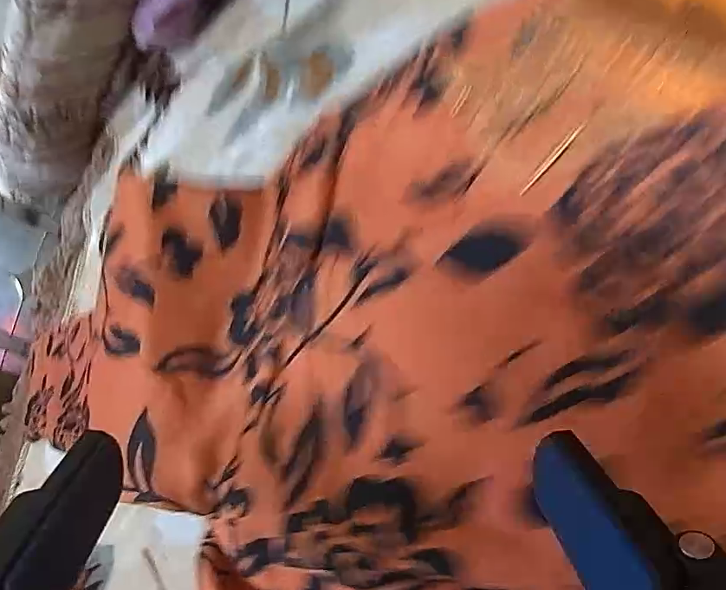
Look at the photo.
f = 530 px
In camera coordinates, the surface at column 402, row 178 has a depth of 8 in.
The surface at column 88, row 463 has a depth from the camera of 4 in.
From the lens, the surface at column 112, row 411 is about 8 in away.
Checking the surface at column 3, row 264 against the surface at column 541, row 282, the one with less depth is the surface at column 541, row 282.
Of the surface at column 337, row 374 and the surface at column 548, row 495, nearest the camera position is the surface at column 548, row 495.
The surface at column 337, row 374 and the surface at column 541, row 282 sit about 3 in from each other.
